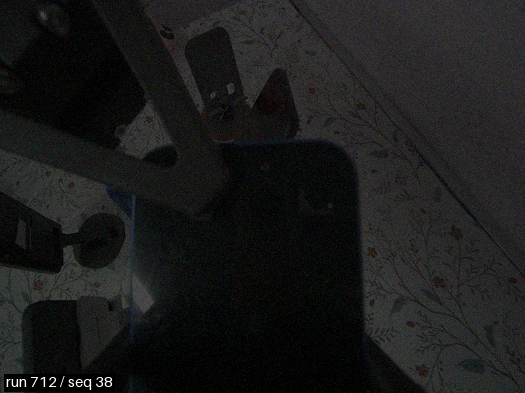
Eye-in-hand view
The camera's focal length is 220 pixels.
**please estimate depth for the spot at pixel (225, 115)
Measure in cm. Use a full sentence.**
The camera is separated from the spot at pixel (225, 115) by 39.7 cm.

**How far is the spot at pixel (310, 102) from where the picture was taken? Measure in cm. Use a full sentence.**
Along the camera's viewing axis, the spot at pixel (310, 102) is 41.8 cm out.

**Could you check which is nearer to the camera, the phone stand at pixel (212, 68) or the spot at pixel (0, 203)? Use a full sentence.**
In the comparison between the phone stand at pixel (212, 68) and the spot at pixel (0, 203), the closer to the camera is the spot at pixel (0, 203).

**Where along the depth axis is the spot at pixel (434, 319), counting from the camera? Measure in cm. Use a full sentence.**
Measured from the camera, the spot at pixel (434, 319) is 31.2 cm away.

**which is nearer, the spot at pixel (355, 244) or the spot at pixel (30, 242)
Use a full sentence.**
Looking at the spot at pixel (355, 244) and the spot at pixel (30, 242), the camera sits closer to the spot at pixel (355, 244).

